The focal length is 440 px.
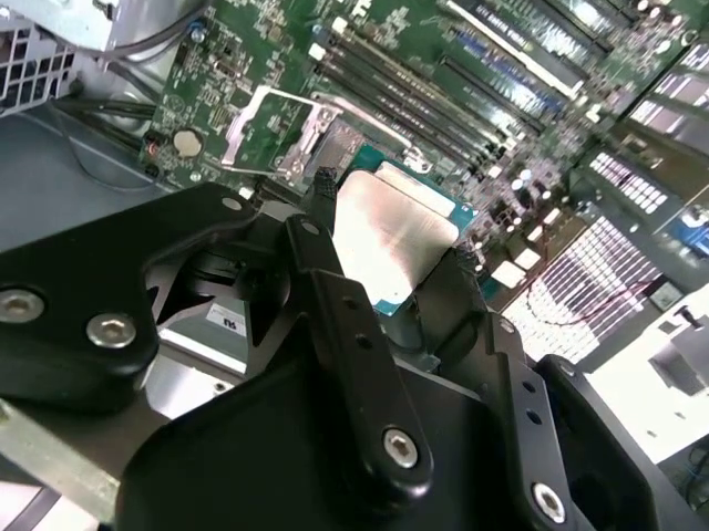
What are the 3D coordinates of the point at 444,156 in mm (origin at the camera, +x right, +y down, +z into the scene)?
(69, -80, 329)

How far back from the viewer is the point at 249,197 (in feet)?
1.111

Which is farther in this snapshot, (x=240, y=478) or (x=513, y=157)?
(x=513, y=157)

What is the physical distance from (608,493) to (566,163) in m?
0.296

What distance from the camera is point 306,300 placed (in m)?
0.087

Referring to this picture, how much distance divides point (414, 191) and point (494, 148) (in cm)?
20.5

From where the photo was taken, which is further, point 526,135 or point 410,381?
point 526,135

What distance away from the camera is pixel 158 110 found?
31.9 cm

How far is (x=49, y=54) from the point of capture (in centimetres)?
27.8

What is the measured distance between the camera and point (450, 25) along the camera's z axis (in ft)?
0.933

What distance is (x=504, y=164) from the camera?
1.035 feet

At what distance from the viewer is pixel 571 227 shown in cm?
33.0

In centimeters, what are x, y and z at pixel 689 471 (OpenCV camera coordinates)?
(150.5, 93.2, 194.1)

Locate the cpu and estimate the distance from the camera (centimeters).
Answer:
[391,233], 14.9 centimeters

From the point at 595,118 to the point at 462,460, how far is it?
9.41 inches

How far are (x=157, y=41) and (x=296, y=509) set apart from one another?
0.273 meters

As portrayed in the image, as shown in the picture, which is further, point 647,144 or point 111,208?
point 111,208

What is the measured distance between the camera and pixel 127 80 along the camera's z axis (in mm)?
323
